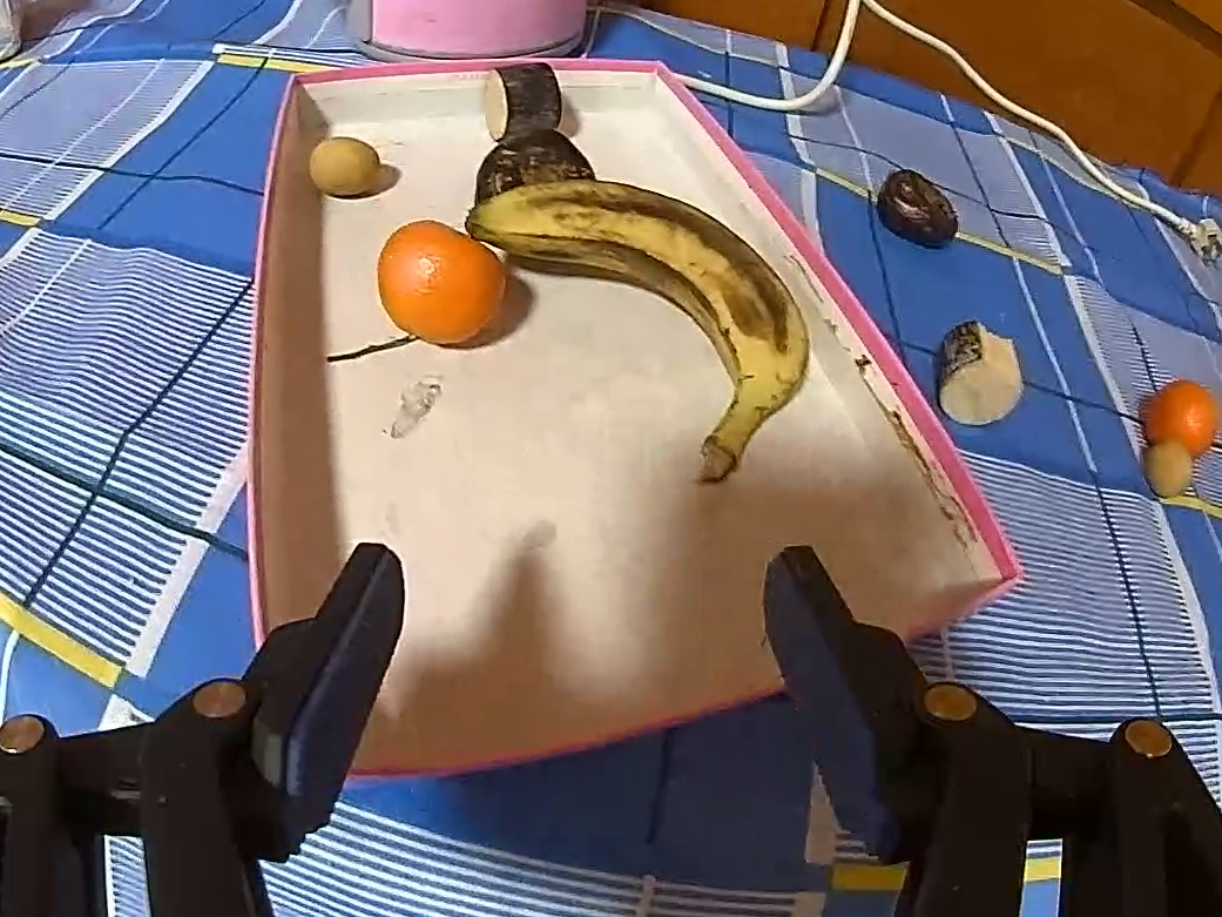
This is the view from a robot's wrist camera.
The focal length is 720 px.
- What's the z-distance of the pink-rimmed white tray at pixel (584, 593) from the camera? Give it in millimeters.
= 179
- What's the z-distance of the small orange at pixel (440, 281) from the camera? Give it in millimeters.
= 209
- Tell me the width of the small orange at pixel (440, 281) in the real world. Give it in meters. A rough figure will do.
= 0.04
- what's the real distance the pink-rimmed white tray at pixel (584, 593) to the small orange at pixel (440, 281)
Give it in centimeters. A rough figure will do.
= 10
